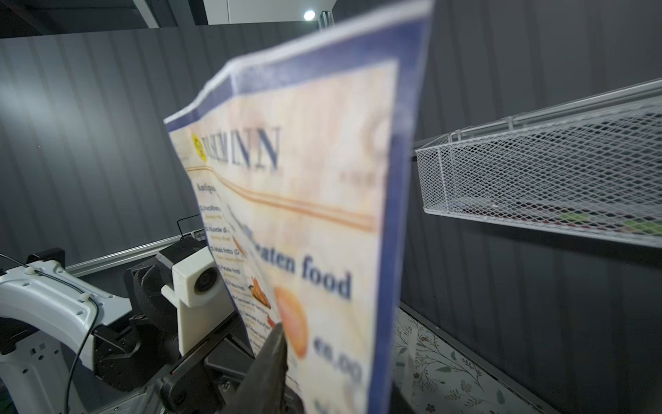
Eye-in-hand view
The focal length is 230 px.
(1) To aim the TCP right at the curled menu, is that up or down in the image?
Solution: up
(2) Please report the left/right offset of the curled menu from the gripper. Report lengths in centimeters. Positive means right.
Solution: -0.8
